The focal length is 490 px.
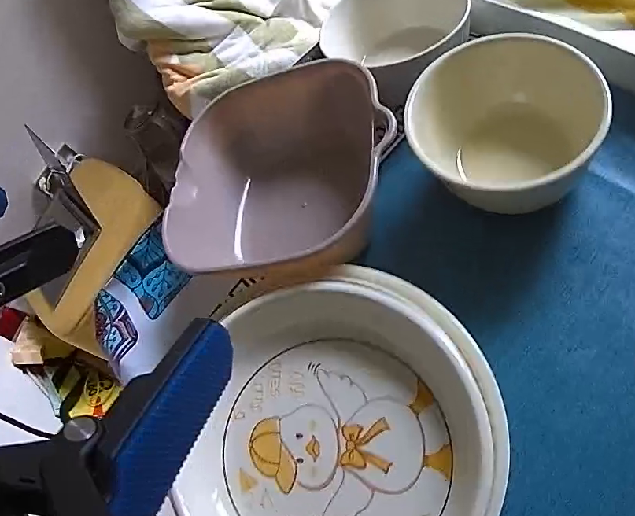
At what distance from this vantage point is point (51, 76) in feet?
3.927

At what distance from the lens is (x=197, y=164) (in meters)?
0.360

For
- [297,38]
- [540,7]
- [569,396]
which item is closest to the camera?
[569,396]

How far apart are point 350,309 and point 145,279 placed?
215 mm

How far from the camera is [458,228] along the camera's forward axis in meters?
0.305

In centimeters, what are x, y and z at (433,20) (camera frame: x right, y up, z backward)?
(9.2, 19.8, -36.1)

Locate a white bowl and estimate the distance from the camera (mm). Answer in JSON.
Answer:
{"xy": [394, 27], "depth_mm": 379}

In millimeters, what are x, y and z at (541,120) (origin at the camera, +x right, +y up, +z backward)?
(148, 91, -289)

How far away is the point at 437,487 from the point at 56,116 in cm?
145.0

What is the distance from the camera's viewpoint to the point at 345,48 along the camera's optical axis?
369 mm

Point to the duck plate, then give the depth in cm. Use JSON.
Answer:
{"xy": [347, 445], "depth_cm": 25.7}

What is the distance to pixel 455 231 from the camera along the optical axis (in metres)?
0.306

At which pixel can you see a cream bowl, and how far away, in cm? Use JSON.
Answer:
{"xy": [511, 130], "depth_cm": 30.1}

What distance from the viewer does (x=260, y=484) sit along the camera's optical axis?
10.54 inches

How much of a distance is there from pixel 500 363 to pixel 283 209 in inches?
7.69

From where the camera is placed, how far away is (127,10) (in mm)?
942

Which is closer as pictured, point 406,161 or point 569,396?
point 569,396

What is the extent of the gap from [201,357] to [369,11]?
1.169 ft

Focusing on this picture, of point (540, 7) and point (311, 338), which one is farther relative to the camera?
point (540, 7)

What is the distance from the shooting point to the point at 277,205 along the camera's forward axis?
0.373 meters
